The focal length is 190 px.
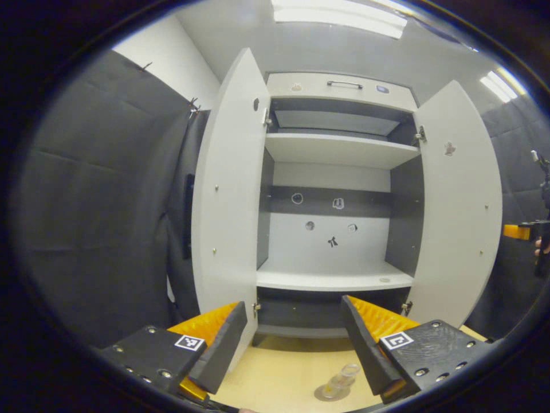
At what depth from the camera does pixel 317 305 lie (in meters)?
0.632

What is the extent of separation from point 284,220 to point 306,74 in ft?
2.156

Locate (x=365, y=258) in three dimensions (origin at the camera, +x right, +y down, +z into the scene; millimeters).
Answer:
(377, 249, 676)

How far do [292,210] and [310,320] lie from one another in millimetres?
489

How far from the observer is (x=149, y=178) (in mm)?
828

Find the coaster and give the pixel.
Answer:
(326,393)

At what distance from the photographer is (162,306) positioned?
72.9 centimetres

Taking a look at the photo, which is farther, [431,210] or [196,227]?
[431,210]

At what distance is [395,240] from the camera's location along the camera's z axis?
58.1 cm

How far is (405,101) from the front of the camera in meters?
0.409

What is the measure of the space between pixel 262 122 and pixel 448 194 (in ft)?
1.772

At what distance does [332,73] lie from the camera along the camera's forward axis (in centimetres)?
46.8

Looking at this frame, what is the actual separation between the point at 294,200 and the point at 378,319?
0.658 metres

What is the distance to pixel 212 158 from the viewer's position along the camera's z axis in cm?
24.0

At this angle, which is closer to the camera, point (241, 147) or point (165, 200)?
point (241, 147)

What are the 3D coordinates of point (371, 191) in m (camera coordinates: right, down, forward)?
(0.400, -0.071, 0.685)

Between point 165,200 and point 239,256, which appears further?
point 165,200

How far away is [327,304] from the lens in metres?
0.631
